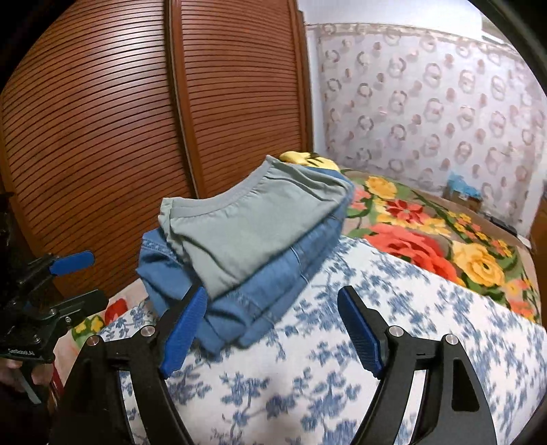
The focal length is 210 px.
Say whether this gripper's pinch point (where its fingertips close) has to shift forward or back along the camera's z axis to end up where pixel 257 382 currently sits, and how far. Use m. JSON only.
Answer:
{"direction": "forward", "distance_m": 0.026}

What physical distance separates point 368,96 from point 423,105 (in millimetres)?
482

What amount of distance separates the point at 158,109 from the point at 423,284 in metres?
0.880

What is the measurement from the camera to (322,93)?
5.334 ft

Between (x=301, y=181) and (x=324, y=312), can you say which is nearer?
(x=324, y=312)

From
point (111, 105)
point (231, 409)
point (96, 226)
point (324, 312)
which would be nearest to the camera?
point (231, 409)

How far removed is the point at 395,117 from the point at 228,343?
184.7 cm

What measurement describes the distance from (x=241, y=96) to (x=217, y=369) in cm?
97.2

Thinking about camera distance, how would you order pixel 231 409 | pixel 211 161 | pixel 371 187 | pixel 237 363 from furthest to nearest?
pixel 371 187
pixel 211 161
pixel 237 363
pixel 231 409

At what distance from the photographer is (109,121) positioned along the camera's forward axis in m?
0.488

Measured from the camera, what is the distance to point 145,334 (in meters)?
0.066

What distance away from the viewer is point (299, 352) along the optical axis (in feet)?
0.583

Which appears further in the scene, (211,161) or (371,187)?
(371,187)

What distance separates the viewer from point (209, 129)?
76.7 cm

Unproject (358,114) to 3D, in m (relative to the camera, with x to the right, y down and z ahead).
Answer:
(0.754, -1.001, 1.523)

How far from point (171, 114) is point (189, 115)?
71 millimetres

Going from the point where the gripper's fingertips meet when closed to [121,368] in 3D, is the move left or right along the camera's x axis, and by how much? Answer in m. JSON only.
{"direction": "left", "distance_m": 0.058}

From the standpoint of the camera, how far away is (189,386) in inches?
5.86

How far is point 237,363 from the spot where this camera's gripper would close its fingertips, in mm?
101

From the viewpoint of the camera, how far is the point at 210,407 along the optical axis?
0.132 metres

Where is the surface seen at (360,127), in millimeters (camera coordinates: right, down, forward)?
(778, -897, 1574)

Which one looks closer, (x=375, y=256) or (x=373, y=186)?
(x=375, y=256)

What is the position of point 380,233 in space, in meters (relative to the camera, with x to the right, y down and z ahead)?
(0.403, 0.008, 0.712)

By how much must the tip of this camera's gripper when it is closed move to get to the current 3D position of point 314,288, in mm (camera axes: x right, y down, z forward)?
(50, 30, 112)

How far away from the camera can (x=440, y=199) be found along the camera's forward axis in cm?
91.7

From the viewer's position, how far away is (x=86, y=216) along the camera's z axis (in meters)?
0.543

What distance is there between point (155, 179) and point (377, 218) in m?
0.888
